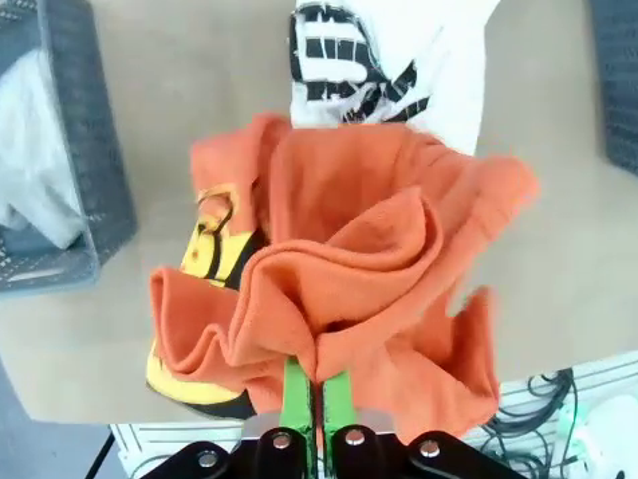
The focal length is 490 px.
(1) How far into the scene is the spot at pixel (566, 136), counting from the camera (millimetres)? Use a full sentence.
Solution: In this image, the depth of the spot at pixel (566, 136) is roughly 486 mm.
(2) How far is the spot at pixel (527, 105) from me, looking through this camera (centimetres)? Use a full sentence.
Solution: The spot at pixel (527, 105) is at a depth of 47.8 cm.
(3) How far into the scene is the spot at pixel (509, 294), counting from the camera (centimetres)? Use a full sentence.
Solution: In camera coordinates, the spot at pixel (509, 294) has a depth of 54.6 cm.
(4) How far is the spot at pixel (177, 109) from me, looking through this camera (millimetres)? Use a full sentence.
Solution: From where the picture was taken, the spot at pixel (177, 109) is about 488 mm away.
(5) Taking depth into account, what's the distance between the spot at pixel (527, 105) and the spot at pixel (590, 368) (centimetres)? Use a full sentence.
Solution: Measured in 3D, the distance from the spot at pixel (527, 105) to the spot at pixel (590, 368) is 51.8 cm.
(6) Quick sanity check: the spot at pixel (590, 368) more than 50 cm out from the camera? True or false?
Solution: true
